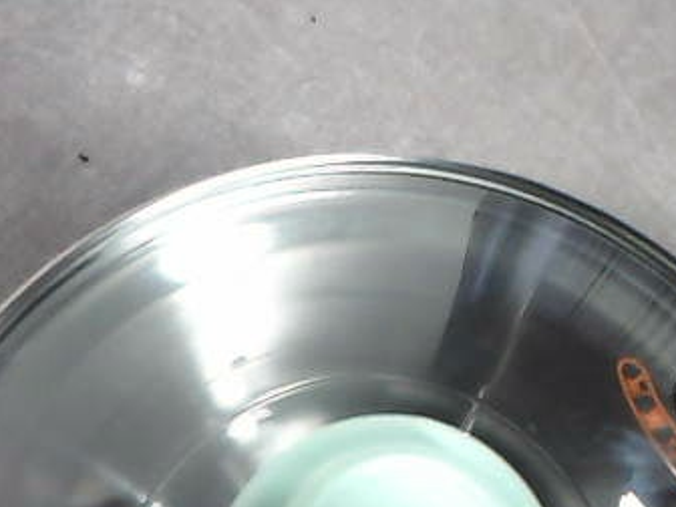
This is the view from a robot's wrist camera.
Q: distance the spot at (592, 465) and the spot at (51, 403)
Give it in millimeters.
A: 93
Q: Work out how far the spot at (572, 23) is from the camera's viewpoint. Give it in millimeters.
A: 365
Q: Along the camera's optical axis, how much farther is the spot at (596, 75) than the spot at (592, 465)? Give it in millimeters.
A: 200
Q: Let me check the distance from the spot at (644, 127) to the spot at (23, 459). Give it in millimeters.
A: 268
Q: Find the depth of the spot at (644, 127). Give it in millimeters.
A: 345
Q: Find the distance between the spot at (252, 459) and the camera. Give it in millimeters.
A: 166
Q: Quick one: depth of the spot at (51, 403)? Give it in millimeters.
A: 157
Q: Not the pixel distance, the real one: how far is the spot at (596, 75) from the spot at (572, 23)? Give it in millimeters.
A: 26
